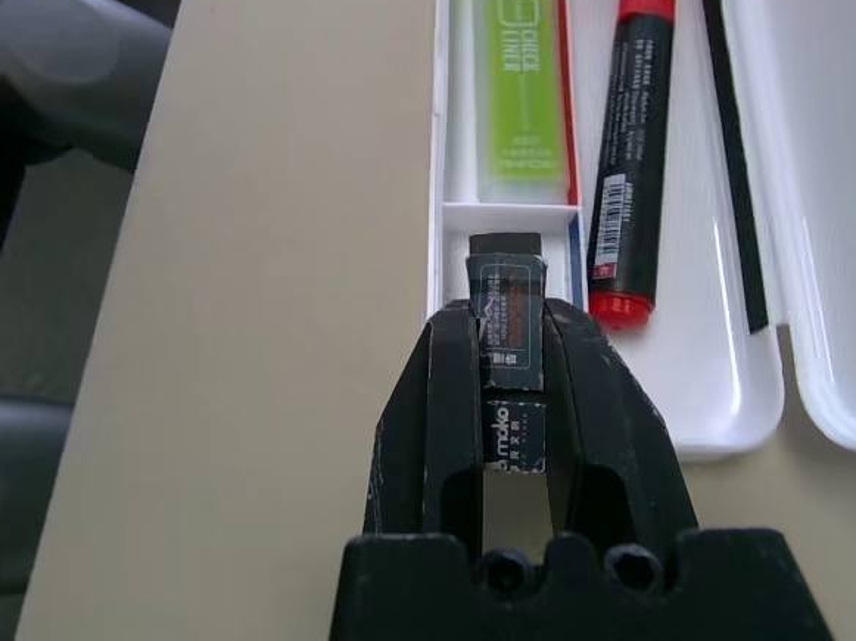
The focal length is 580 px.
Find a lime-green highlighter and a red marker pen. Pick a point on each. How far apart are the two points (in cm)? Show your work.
Lime-green highlighter: at (517, 77), depth: about 16.6 cm
Red marker pen: at (628, 192), depth: about 15.4 cm
Difference across the image: about 4.5 cm
Depth difference = 16.6 - 15.4 = 1.2 cm
Distance = sqrt(difference across the image^2 + depth difference^2) = sqrt(4.5^2 + 1.2^2) = 4.7 cm
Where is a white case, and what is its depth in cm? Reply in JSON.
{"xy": [831, 43], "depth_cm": 14.9}
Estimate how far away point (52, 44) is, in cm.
30.9
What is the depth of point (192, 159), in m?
0.17
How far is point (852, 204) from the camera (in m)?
0.14
